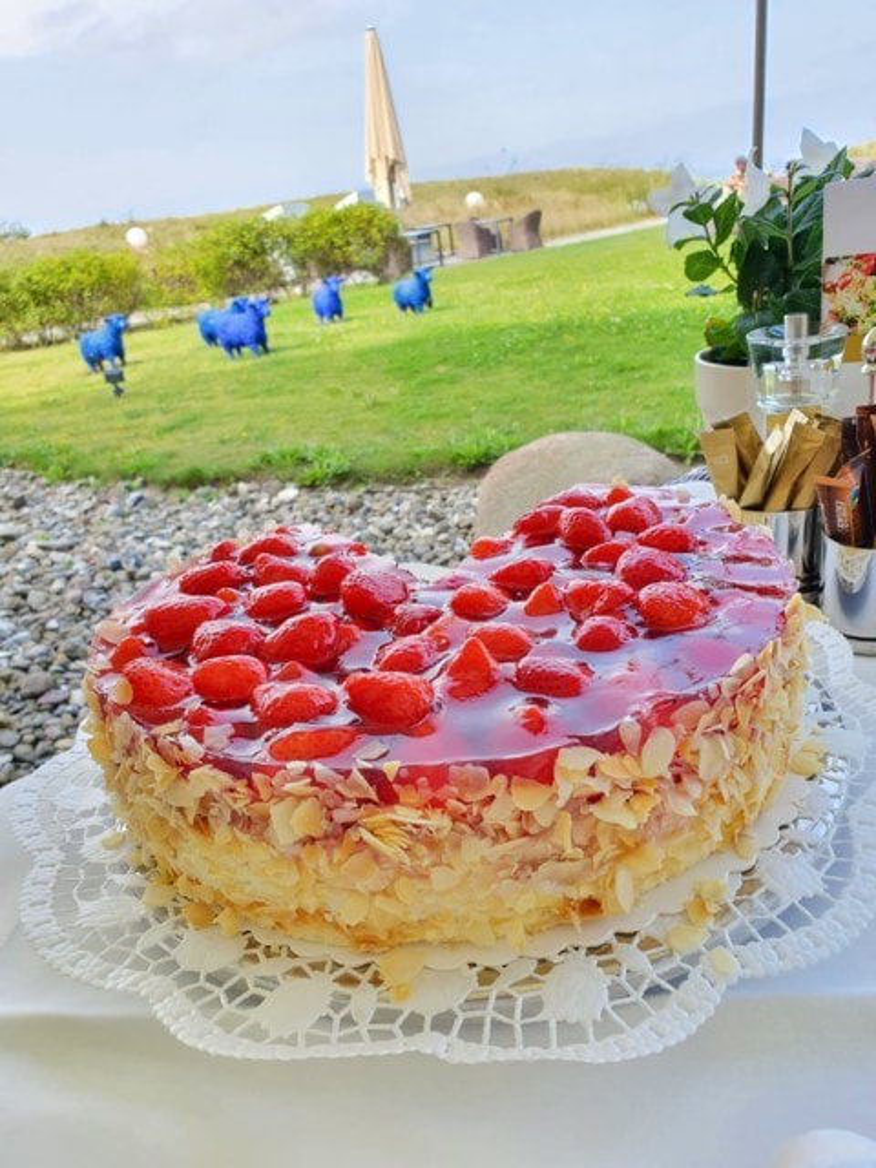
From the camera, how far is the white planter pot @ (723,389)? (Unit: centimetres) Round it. 130 cm.
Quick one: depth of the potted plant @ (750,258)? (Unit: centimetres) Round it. 127 cm.
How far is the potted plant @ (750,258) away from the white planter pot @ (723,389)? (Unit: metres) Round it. 0.10 m.
